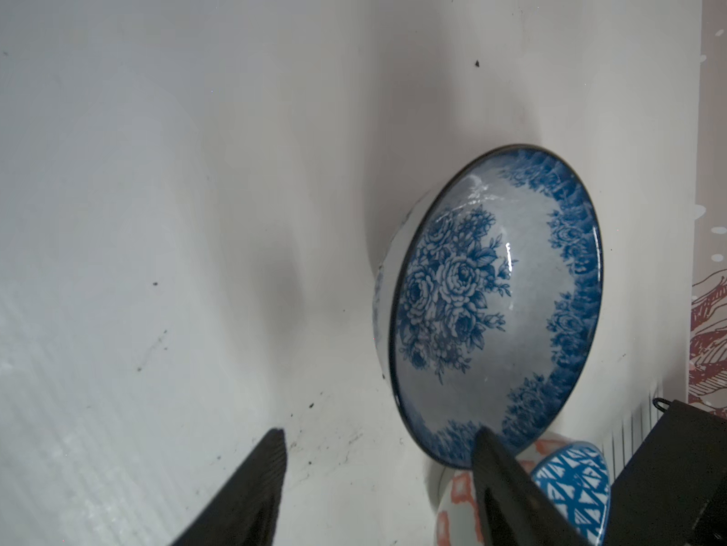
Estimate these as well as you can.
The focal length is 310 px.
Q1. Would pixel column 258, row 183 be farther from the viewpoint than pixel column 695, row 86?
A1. no

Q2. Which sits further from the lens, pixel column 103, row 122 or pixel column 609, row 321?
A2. pixel column 609, row 321

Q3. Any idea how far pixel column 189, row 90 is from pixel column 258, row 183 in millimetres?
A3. roughly 36 millimetres

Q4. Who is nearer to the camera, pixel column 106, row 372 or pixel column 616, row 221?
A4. pixel column 106, row 372

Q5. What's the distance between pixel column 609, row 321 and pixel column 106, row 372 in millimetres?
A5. roughly 341 millimetres

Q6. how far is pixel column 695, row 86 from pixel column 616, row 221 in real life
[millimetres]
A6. roughly 163 millimetres

